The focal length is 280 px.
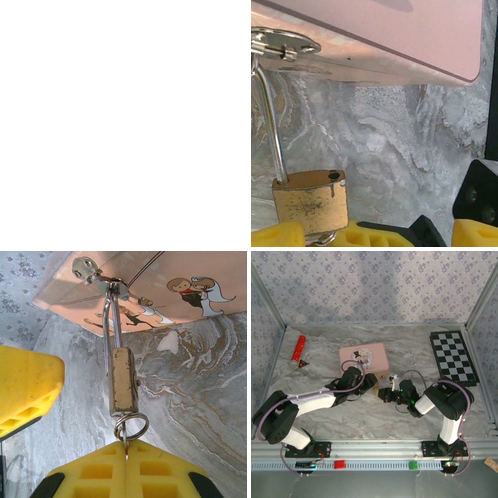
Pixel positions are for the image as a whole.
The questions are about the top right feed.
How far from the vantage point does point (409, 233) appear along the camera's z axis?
17.1cm

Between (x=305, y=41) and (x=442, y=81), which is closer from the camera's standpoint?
(x=305, y=41)

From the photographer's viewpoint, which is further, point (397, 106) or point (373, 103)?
point (397, 106)

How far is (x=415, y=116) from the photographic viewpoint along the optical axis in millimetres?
274

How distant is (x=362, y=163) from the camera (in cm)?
21.8

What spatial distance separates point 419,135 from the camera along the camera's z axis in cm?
28.1

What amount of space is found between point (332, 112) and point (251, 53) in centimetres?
10.9

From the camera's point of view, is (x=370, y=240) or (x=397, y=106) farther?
(x=397, y=106)

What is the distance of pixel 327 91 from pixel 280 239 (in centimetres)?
12.6

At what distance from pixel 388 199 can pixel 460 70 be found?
5.66 inches

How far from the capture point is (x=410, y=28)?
0.108m

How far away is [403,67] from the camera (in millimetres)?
115

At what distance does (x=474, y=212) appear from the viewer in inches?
6.15

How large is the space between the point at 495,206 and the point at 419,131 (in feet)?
0.469

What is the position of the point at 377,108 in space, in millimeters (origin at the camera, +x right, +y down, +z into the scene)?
(3, -12, 230)

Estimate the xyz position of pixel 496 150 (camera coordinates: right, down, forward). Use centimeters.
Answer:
(18.1, 4.1, 41.7)

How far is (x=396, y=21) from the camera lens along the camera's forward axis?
10.1 cm
